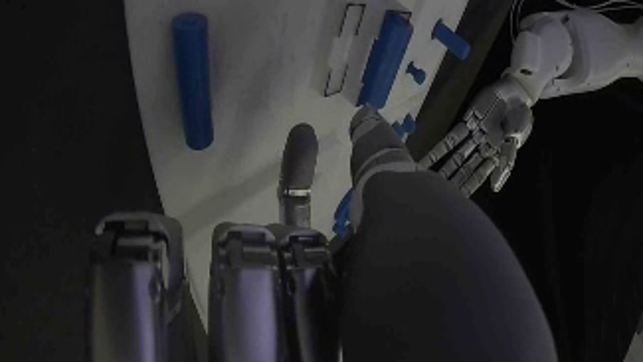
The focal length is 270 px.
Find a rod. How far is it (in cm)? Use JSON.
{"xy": [192, 80], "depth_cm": 9.4}
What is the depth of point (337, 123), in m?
0.234
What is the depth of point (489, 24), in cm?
45.2
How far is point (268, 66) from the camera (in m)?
0.139
